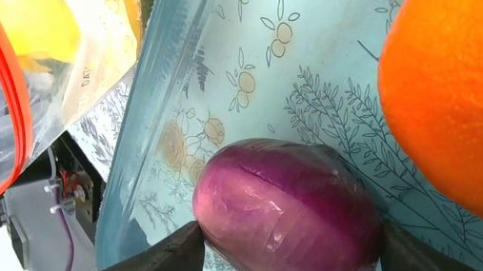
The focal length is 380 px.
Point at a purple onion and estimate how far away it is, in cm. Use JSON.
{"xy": [280, 208], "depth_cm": 12.1}
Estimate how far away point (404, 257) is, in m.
0.116
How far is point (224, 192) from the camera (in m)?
0.127
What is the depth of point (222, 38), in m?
0.202
